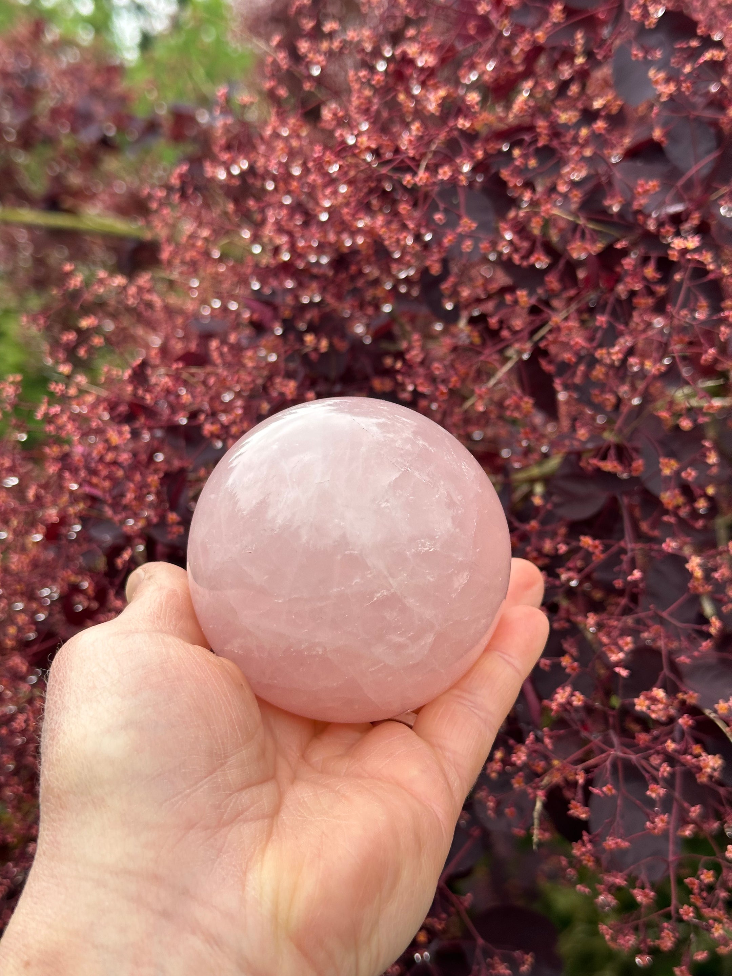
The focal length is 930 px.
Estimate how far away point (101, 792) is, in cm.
22.3
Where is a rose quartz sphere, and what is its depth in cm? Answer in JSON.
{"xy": [349, 558], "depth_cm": 23.4}
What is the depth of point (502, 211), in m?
0.28
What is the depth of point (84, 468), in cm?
29.0
